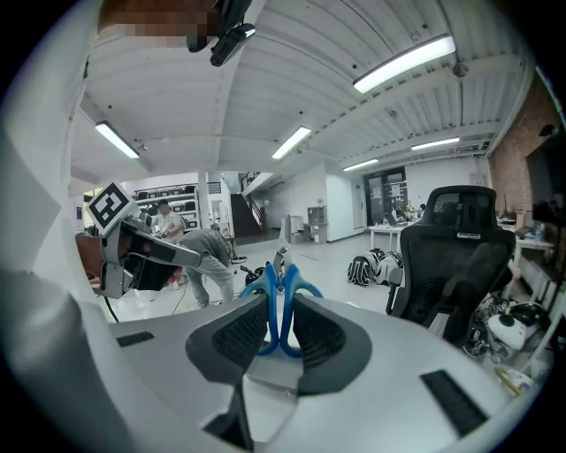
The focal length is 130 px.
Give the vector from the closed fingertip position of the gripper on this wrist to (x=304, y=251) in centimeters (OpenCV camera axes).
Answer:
(61.8, 56.6, 350.9)

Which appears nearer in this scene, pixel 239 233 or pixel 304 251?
pixel 304 251

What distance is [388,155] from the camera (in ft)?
10.33

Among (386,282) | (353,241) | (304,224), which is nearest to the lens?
(386,282)

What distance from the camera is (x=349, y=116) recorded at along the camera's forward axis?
182.0 cm

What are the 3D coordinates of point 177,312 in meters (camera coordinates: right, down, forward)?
(-1.354, 1.076, 1.285)

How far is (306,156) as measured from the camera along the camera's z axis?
3.57m

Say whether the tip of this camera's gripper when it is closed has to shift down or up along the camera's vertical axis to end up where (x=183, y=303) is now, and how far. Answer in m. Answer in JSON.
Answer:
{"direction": "down", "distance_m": 1.001}

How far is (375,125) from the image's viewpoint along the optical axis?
2.04 meters

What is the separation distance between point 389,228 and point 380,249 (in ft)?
1.26

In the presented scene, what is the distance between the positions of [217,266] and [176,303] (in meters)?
1.15

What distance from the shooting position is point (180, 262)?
0.533ft

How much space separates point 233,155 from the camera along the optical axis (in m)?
3.03

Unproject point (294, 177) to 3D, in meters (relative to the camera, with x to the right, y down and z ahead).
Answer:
(0.497, -2.069, 5.103)

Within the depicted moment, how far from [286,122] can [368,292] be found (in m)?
3.04

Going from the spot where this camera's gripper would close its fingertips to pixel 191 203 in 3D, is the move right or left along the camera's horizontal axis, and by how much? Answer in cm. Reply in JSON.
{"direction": "left", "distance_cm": 214.5}

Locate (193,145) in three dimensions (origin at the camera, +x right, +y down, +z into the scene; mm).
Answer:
(-1899, -1786, 2257)

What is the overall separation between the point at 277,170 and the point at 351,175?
2.87 m

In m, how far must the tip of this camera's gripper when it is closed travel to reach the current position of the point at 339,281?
2.12

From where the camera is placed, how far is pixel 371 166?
4087mm

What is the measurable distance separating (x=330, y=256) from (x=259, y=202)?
12.105 feet

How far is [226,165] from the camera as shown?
334.3 centimetres

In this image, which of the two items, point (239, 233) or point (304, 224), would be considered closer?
point (304, 224)

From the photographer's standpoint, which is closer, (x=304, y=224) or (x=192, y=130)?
(x=192, y=130)

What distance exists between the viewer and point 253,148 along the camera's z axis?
112.56 inches

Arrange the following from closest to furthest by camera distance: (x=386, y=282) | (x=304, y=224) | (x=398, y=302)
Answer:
(x=398, y=302) → (x=386, y=282) → (x=304, y=224)

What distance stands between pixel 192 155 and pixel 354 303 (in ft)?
13.72
